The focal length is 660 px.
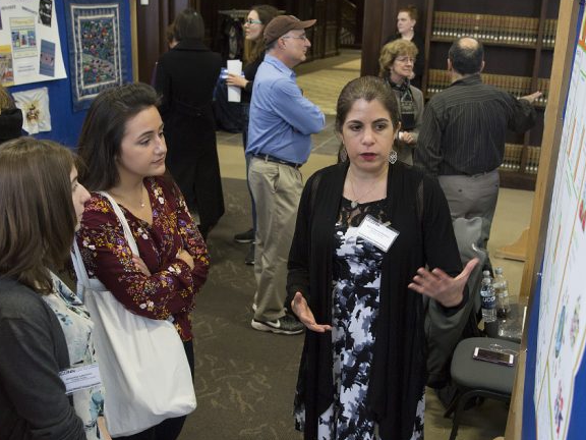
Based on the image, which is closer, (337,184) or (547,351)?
(547,351)

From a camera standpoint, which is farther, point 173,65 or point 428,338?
point 173,65

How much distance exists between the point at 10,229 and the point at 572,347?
1143mm

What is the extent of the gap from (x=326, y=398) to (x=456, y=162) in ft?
7.12

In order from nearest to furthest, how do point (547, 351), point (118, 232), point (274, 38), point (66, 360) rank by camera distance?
point (547, 351)
point (66, 360)
point (118, 232)
point (274, 38)

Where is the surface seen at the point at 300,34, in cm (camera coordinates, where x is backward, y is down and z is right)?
(-369, -101, 4)

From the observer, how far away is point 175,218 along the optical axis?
206 cm

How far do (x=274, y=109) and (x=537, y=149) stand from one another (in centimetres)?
437

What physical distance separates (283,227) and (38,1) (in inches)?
73.8

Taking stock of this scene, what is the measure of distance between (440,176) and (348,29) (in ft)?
60.1

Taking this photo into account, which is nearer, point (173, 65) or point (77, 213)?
point (77, 213)

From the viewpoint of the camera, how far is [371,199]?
1.92 meters

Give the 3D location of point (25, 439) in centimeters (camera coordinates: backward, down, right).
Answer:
(-146, 49, -60)

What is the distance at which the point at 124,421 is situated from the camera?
1.82 metres

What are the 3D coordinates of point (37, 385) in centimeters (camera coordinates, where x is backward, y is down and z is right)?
(-140, 35, -54)

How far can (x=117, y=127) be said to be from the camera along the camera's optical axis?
187cm

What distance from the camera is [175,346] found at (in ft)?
6.23

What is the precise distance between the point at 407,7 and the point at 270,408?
17.3ft

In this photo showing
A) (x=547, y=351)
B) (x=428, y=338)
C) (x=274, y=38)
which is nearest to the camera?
(x=547, y=351)

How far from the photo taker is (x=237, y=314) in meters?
4.07

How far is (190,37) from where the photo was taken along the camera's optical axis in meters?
4.57

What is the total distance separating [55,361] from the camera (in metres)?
1.44

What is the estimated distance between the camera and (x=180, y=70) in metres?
4.51
